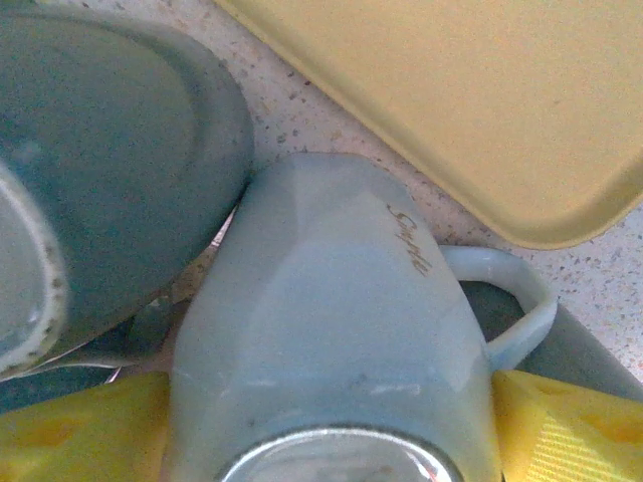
How should the TCP move vertically in its camera image, up or down, to point straight at the pale grey-blue mug at x=322, y=321? -> up
